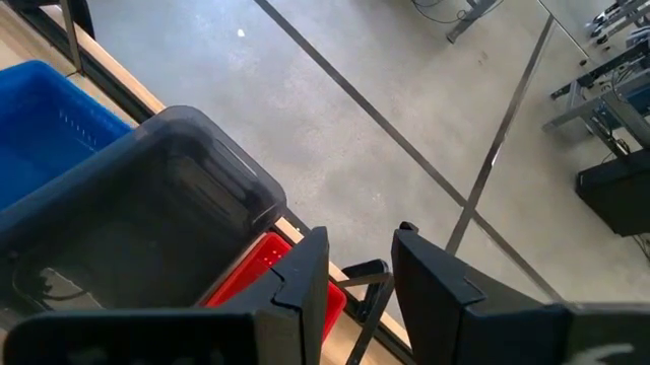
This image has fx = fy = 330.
<question>For alignment with the red basket at (271, 247), what lateral step should the arm take, in cm? Return JSON. Count right as positive.</question>
<answer>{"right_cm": -7.4}</answer>
<question>The gripper tips — how far from the blue basket at (57, 126), in cm? Return JSON.</question>
<answer>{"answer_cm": 40.2}</answer>
<question>Would a 10 cm advance of the TCP along its approach vector fall short of the red basket at (271, 247)? Return JSON.</question>
<answer>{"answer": true}</answer>
<question>Up or down in my own frame, to aim at the red basket at (271, 247)? Return JSON.</question>
<answer>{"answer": "down"}</answer>
